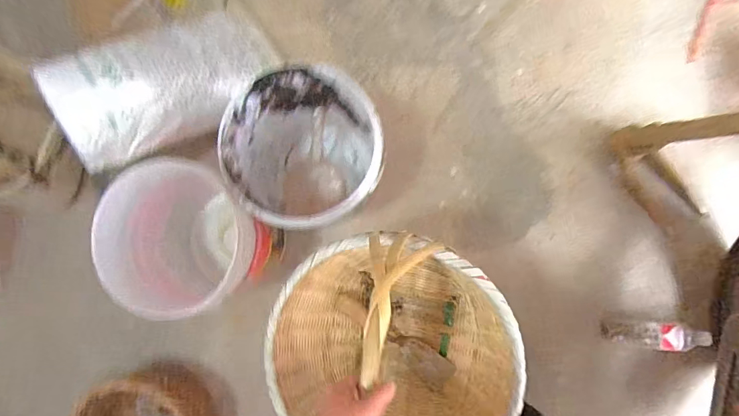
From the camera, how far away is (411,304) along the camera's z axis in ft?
2.512

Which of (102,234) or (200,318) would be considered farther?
(200,318)

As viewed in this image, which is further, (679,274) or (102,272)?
(679,274)

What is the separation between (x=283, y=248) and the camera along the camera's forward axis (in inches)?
42.25

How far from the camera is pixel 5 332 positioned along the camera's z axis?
1.116 meters

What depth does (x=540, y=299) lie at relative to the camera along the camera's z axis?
3.437ft

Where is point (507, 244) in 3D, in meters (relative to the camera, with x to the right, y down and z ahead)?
(0.345, 0.093, 1.063)

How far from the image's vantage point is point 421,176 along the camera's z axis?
3.514 feet

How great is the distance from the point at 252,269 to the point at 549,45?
89.4cm

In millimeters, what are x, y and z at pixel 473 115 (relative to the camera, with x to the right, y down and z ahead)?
(262, -233, 1080)

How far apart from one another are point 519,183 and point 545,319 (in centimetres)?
34.0

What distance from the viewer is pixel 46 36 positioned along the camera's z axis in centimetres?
119.9

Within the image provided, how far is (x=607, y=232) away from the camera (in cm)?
103.1

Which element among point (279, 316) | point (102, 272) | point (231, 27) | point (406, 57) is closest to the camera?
point (279, 316)

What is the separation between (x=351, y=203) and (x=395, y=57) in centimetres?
51.6

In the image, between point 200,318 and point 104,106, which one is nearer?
point 104,106

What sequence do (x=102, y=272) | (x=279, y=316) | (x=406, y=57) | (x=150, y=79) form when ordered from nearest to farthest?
(x=279, y=316), (x=102, y=272), (x=150, y=79), (x=406, y=57)

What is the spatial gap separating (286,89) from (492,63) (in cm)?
54.1

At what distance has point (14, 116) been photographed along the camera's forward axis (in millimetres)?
1105

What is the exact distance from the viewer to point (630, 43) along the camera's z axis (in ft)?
3.460

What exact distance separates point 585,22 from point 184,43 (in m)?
0.949

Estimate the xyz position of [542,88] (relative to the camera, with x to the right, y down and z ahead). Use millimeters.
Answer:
(427, -296, 1063)

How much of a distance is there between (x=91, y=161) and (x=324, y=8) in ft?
2.225
